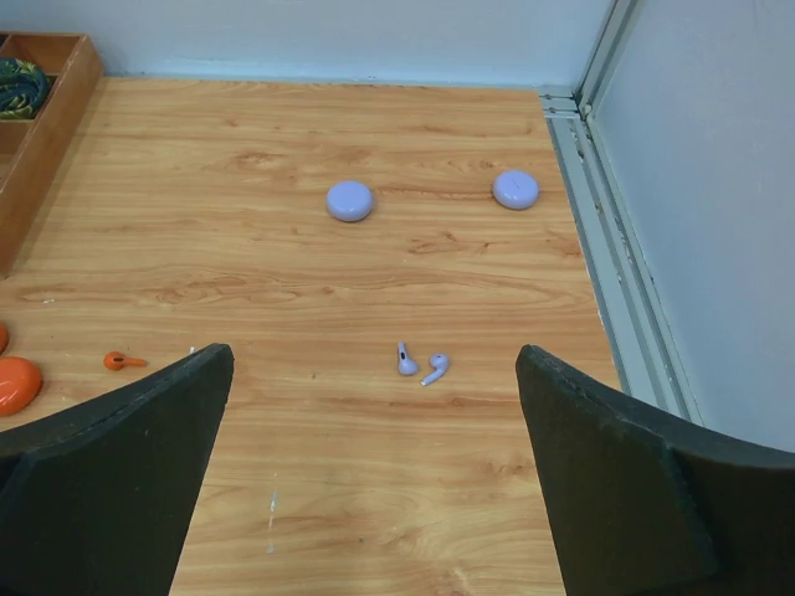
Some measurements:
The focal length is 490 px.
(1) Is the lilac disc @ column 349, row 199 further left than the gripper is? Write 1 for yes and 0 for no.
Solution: 1
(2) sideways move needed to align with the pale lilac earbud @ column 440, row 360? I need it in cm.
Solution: Maybe 4.7 centimeters to the right.
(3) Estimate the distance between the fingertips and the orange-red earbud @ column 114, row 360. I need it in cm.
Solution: About 34.7 centimeters from the orange-red earbud @ column 114, row 360.
